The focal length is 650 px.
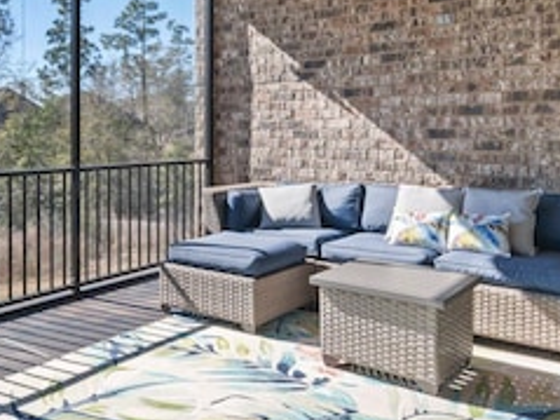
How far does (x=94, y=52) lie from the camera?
4.93 meters

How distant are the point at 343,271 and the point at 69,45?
2.55 meters

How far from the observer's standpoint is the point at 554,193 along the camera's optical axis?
486cm

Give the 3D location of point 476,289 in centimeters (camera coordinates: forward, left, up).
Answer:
(416, -104, -41)

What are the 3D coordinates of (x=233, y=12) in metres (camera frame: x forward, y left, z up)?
(6.01, 0.45, 1.85)

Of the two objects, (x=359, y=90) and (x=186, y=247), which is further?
(x=359, y=90)

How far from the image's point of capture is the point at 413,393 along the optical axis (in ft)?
11.3

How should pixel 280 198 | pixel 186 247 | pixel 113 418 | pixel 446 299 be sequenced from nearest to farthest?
pixel 113 418
pixel 446 299
pixel 186 247
pixel 280 198

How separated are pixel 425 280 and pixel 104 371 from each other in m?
1.71

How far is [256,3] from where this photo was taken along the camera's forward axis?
5.89 m

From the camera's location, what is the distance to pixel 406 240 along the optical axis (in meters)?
4.56

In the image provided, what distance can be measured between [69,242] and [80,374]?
1.62m

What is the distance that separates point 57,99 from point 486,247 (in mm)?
3065

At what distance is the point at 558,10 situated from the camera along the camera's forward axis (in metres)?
4.80

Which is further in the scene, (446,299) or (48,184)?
(48,184)

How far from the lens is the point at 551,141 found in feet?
16.2

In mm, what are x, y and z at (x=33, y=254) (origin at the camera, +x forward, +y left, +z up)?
(4746, 1873, -350)

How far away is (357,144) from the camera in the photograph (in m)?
5.58

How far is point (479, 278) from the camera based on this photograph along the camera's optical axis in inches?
159

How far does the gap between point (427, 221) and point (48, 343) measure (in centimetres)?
252

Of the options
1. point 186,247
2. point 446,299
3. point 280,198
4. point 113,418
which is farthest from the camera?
point 280,198

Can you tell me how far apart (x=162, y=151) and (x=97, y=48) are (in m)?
1.28
